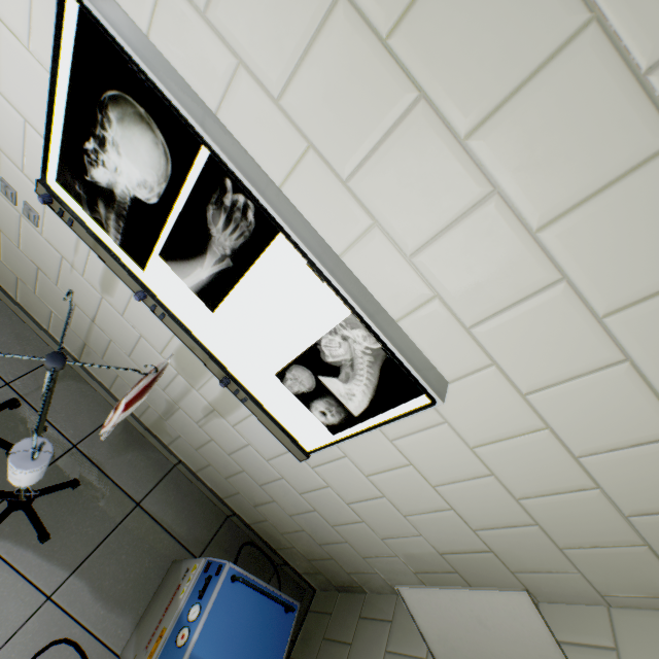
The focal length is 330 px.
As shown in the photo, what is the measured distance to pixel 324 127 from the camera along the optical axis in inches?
30.9

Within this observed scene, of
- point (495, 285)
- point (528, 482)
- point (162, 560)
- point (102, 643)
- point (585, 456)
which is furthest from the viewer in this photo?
point (162, 560)

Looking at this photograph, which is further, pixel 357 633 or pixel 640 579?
pixel 357 633

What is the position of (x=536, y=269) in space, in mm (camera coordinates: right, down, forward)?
(471, -137, 748)

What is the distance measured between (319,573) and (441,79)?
8.35ft

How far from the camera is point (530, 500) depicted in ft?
3.59

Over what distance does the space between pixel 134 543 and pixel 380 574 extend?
139cm

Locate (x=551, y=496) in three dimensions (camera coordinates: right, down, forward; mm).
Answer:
(706, 533, 1049)

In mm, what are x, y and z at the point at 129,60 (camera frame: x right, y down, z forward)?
(-474, -637, 779)

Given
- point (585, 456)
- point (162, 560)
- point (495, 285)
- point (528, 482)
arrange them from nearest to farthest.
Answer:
point (495, 285)
point (585, 456)
point (528, 482)
point (162, 560)

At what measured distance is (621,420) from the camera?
0.84 metres

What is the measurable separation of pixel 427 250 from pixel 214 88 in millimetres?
688

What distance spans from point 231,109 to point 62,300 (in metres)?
1.51

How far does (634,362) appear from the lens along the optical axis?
760 millimetres

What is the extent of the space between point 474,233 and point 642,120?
1.03 feet

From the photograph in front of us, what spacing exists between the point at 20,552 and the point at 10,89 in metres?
2.00

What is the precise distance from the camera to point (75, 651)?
5.11ft

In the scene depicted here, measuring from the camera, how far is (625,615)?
113 centimetres

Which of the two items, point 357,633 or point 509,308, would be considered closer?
point 509,308

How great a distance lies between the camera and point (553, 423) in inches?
36.2

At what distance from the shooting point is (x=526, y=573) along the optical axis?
1281 millimetres

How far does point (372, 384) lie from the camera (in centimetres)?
99

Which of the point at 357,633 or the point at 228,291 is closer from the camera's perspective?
the point at 228,291
